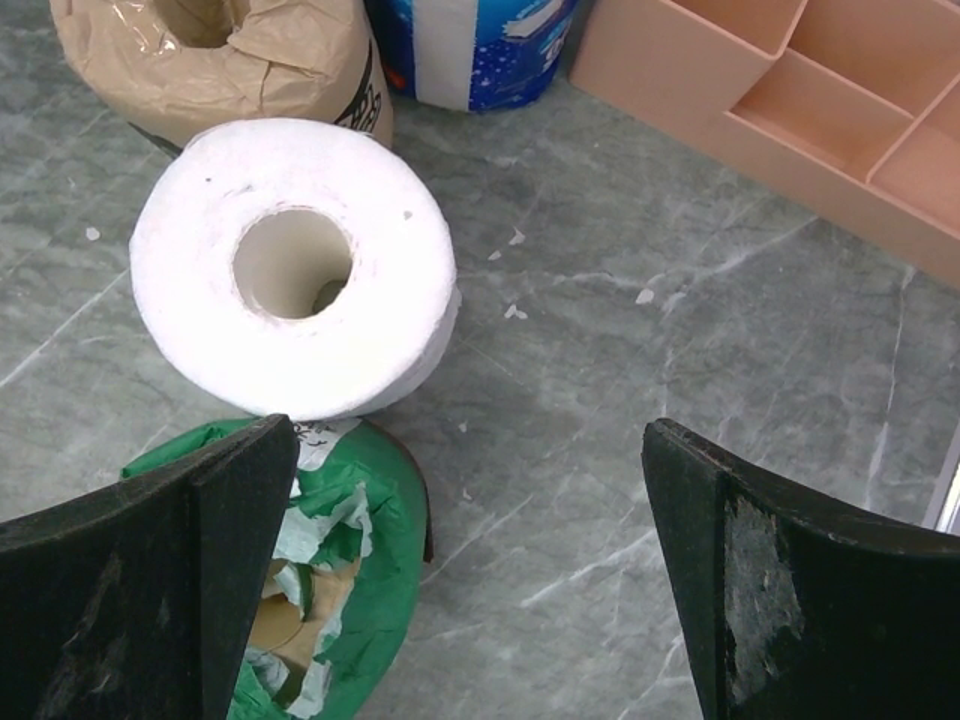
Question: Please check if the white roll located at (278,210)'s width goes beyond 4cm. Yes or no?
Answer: yes

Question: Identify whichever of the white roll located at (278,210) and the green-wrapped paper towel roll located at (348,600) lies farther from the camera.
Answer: white roll

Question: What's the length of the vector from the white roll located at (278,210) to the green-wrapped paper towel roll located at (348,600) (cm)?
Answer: 12.9

